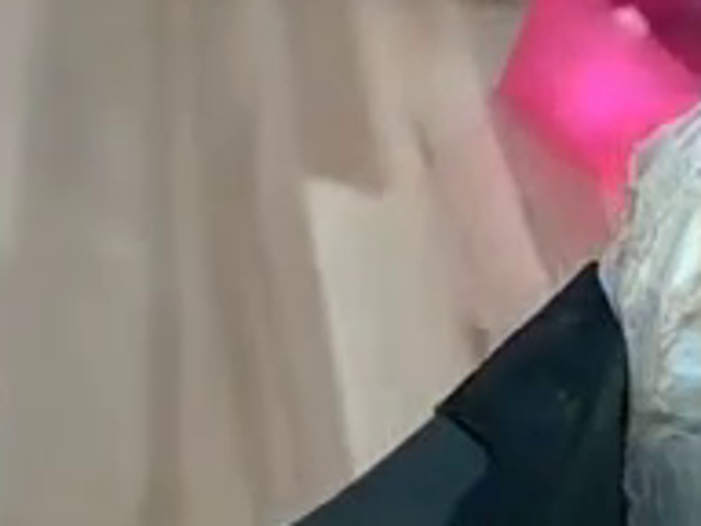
Distance of pixel (425,173) from the lens (cm)? Answer in JSON.
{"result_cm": 45.0}
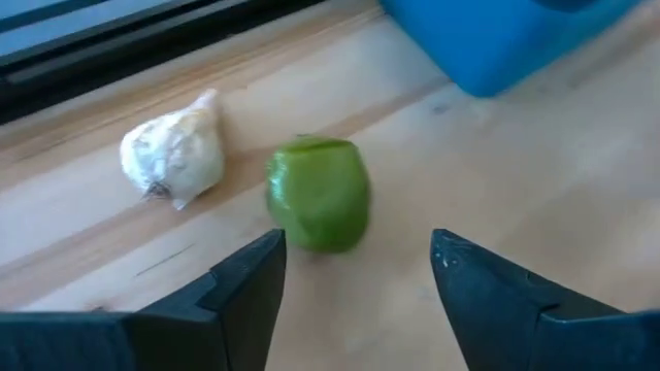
Distance of pixel (71,213) from the lens (cm)? Answer in JSON.
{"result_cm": 15.4}
